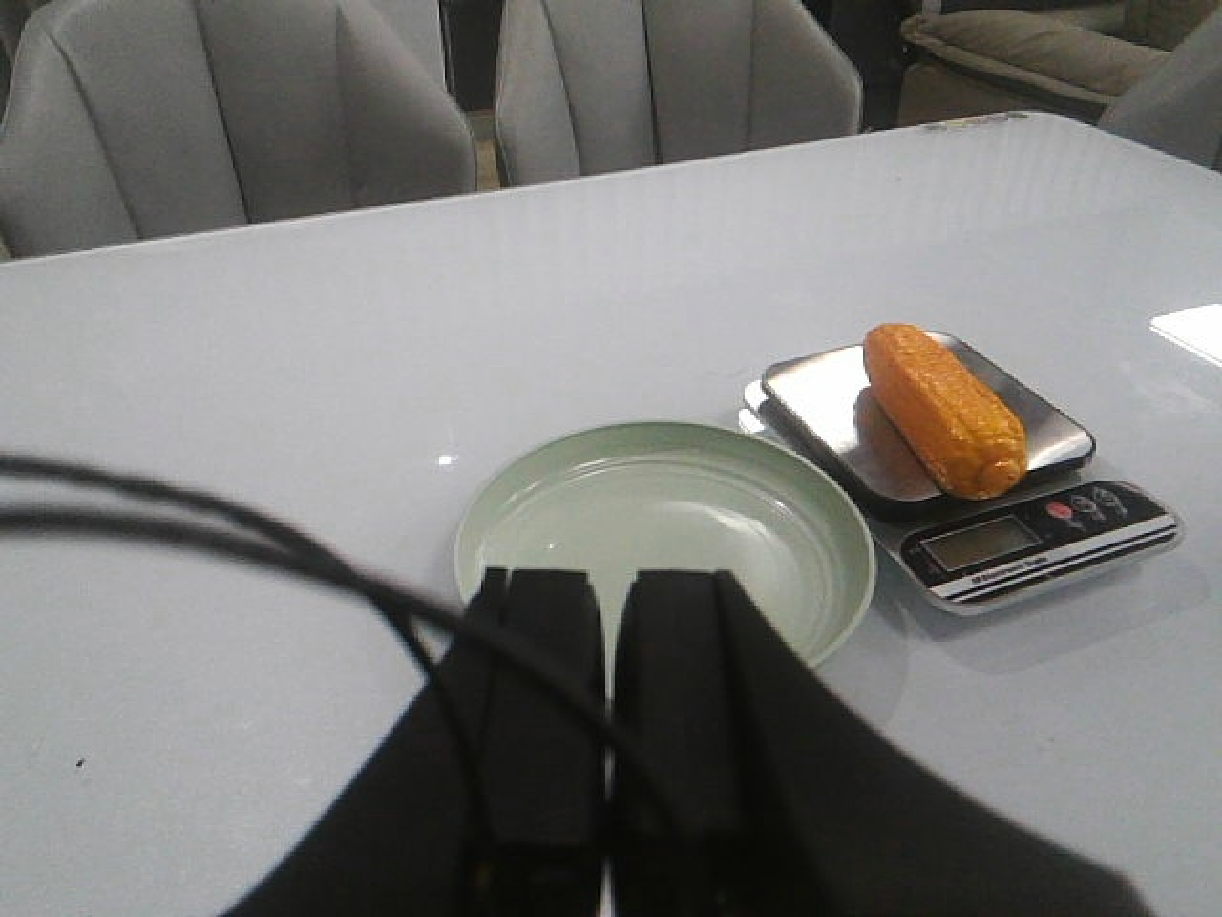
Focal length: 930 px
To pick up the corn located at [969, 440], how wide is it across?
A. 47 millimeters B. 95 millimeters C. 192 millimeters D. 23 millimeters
A.
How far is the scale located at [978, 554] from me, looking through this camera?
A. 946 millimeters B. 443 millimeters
B.
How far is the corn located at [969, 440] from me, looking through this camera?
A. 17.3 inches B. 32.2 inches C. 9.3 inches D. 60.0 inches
A.
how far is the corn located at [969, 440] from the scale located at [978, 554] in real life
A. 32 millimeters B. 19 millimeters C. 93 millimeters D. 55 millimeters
D.
